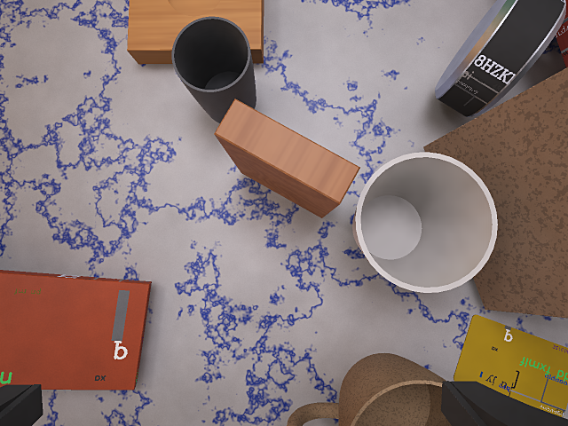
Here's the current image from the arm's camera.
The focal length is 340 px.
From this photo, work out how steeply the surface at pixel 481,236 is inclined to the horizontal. 81 deg
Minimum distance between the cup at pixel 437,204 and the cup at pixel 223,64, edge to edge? 0.101m
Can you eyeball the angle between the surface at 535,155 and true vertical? 18 deg
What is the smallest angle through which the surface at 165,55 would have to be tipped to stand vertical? 0 deg
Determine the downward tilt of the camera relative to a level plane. 85 deg
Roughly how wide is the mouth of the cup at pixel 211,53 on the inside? 0.047m
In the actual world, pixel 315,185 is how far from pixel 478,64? 0.136m
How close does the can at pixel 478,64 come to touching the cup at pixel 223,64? 0.133m
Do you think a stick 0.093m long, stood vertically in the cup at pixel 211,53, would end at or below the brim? No
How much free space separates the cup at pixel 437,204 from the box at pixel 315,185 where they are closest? 0.009m
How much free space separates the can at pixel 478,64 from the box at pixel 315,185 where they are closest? 0.098m
